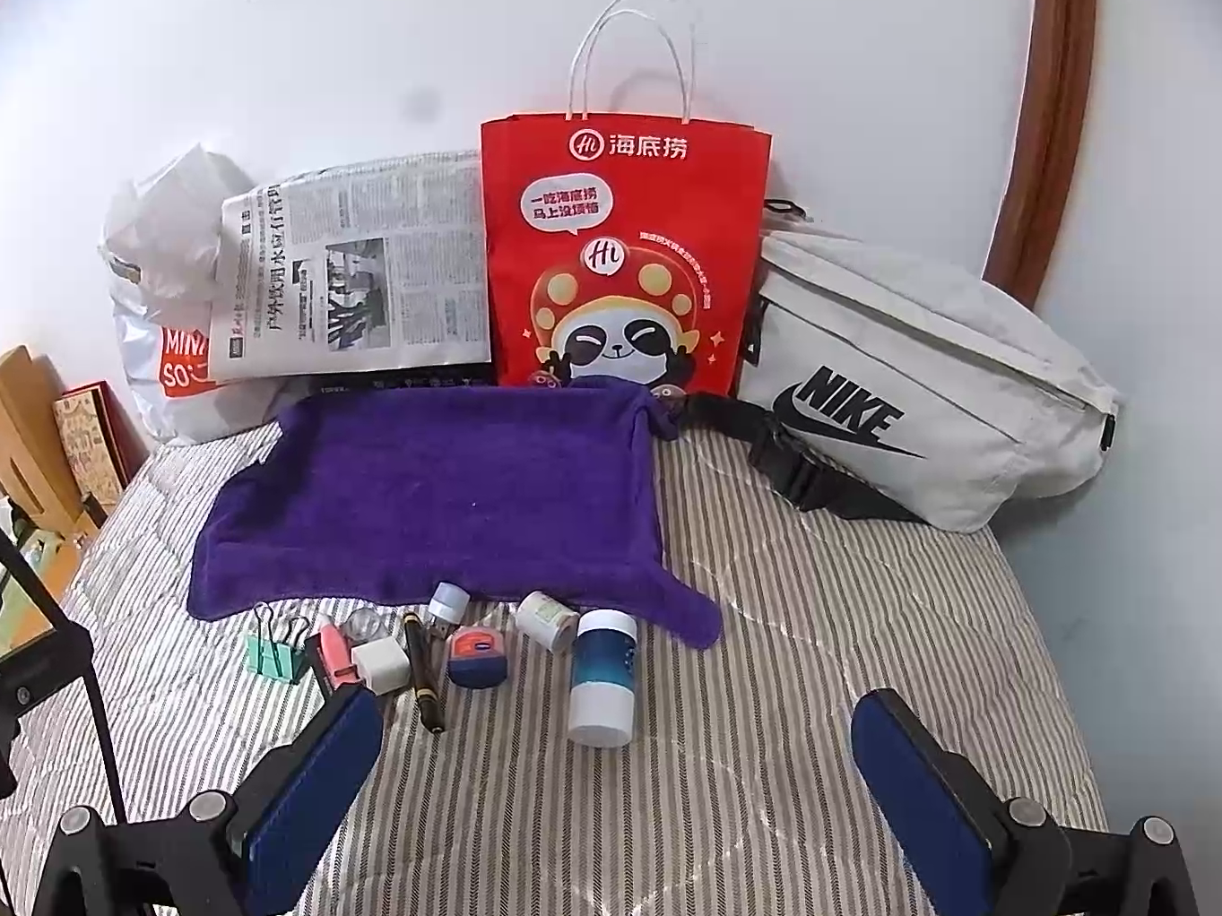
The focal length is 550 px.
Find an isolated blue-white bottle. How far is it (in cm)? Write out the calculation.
Pixel: (602, 674)
Edge pixels: (570, 678), (636, 680)
Span in pixels = sqrt((636 - 570)**2 + (680 - 678)**2) = 66 px
Physical span ~ 3.6 cm
Depth = focal length * physical span / span in pixels = 550 * 3.6 / 66 = 30.0 cm
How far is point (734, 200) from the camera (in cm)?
38.0
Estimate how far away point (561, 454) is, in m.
0.468
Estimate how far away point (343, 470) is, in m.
0.448
